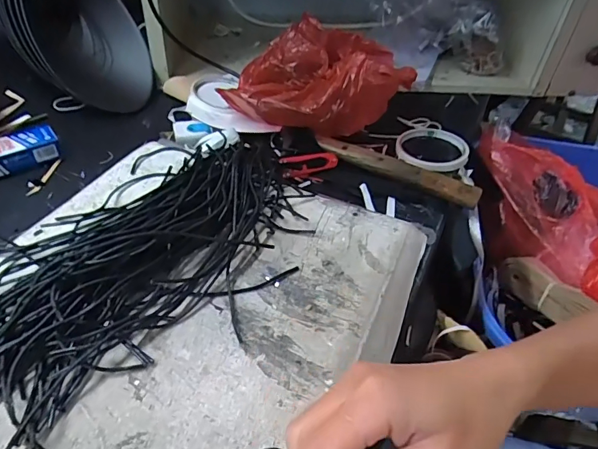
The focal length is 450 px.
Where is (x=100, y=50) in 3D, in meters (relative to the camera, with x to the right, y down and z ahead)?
(-0.285, -0.250, 0.646)

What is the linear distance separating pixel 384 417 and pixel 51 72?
0.573 m

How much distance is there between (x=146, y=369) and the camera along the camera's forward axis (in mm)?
300

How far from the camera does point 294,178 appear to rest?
500 mm

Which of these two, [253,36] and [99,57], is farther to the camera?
[253,36]

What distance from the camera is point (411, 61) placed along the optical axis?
27.74 inches

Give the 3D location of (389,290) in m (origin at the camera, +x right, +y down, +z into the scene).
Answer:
(0.074, 0.054, 0.369)

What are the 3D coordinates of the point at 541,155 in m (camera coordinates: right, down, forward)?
(0.352, -0.100, 0.662)

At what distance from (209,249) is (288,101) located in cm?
20.5

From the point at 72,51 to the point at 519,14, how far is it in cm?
64.8

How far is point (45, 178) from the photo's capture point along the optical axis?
484 millimetres

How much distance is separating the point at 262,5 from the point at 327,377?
85.8cm

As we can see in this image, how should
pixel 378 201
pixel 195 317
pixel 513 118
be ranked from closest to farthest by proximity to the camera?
pixel 195 317 → pixel 378 201 → pixel 513 118

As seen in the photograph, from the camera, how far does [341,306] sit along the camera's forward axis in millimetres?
349

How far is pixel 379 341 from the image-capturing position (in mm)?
336

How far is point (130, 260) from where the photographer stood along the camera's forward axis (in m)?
0.340

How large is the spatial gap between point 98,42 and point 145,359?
0.531 m

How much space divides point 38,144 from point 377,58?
42.2 cm

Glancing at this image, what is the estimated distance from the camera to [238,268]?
0.371 m

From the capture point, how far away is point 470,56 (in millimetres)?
697

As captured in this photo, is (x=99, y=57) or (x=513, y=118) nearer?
(x=99, y=57)

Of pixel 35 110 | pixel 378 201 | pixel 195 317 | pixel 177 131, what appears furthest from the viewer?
pixel 35 110

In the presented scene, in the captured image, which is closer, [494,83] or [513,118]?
[494,83]
